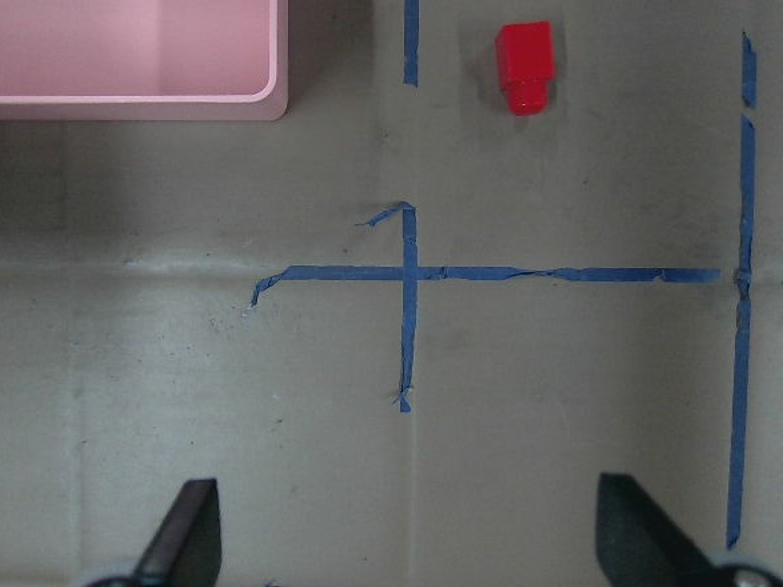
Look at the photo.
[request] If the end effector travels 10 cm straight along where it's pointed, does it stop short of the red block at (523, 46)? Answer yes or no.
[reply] Yes.
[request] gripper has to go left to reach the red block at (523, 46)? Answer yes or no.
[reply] No.
